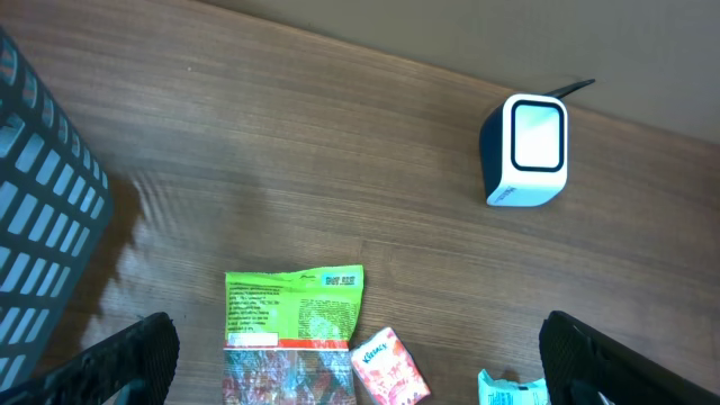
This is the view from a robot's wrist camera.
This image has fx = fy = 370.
Operator: Is the green snack bag @ (294,309) down or up from the white barcode scanner, going by the image?
Robot: down
Operator: The green snack bag @ (294,309) must be brought in line with the gripper. Does it move left or right in the image?
Robot: right
Operator: As the picture shows it, must the white barcode scanner be moved right or left so that it lines up with the unmoving gripper?
Robot: left
